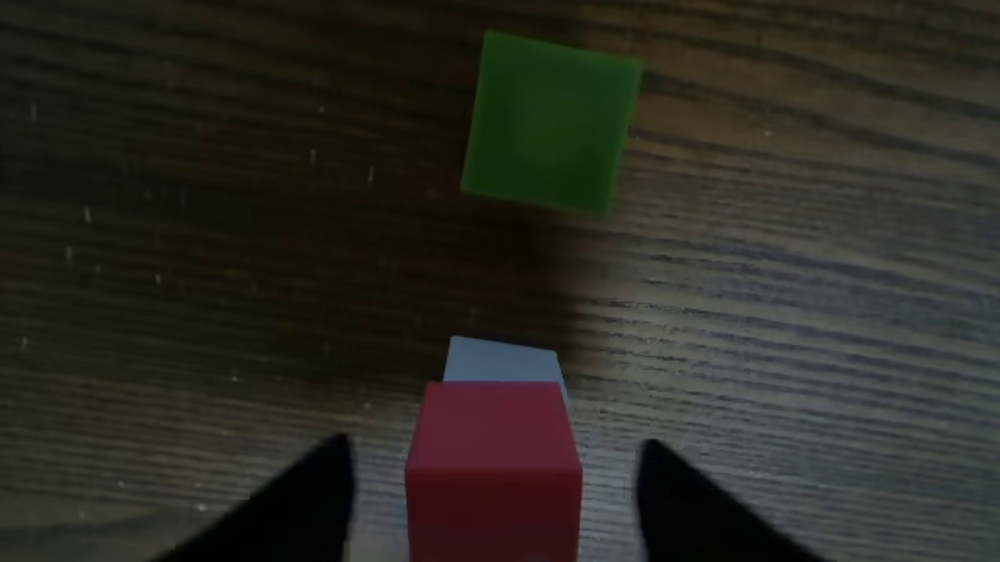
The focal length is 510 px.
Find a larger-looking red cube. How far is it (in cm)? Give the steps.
Location: (494, 473)
Edges: (407, 472), (580, 472)
Apparent size = 580 - 407 = 173 px
True size ~ 2.6 cm
Distance = focal length * true size / apparent size = 510 * 2.6 / 173 = 7.7 cm
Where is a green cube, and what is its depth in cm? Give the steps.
Location: (557, 92)
Edges: (535, 203), (564, 48)
Apparent size = sqrt((564 - 535)**2 + (203 - 48)**2) = 158 px
True size ~ 2.5 cm
Distance = focal length * true size / apparent size = 510 * 2.5 / 158 = 8.1 cm
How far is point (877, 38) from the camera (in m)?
0.104
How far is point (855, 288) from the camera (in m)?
0.120
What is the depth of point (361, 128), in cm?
10.9
